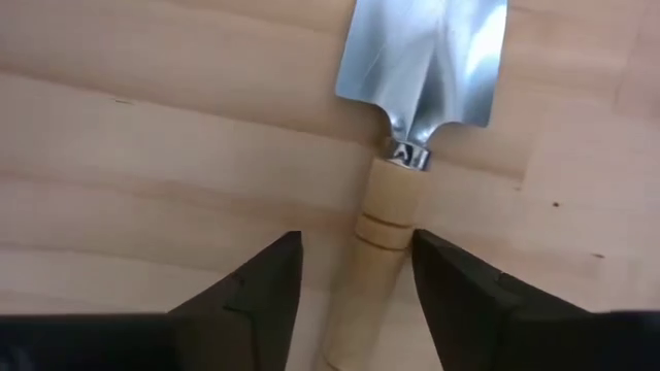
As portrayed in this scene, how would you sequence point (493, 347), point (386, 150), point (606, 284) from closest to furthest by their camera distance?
point (493, 347) → point (386, 150) → point (606, 284)

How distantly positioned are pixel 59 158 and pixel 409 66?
0.372 feet

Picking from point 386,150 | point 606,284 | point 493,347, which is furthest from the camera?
point 606,284

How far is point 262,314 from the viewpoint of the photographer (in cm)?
6.2

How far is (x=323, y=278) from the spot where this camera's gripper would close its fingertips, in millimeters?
19

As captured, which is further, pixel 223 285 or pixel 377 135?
pixel 377 135

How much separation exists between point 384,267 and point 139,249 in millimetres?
81

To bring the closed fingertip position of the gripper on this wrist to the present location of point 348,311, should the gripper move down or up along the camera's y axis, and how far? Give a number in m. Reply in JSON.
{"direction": "down", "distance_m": 0.021}

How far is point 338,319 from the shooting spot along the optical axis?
108 millimetres

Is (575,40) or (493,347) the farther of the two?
(575,40)

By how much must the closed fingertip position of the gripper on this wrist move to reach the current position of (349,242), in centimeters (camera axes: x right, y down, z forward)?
(-0.3, 0.0, 0.4)

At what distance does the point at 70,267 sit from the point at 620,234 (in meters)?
0.19

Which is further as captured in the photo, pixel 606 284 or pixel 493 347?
pixel 606 284

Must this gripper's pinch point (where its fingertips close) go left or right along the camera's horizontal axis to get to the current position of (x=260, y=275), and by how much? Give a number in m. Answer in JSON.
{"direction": "left", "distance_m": 0.025}

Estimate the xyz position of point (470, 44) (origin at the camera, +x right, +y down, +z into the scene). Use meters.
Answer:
(0.042, -0.042, 0.098)

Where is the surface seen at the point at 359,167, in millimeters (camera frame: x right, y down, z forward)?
(11, -7, 109)

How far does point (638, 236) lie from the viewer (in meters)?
0.12

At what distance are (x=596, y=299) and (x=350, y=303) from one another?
92 mm

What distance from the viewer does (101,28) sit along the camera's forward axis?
0.10m

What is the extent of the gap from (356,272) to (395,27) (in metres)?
0.07

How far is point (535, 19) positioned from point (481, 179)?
2.03 inches

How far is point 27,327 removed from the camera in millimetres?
34

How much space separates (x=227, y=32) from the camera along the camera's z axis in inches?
3.93

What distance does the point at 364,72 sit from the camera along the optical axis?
99 millimetres

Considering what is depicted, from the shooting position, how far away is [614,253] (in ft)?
0.38

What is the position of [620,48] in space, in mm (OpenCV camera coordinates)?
(92, -43, 104)

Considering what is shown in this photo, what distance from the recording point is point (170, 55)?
3.96 inches
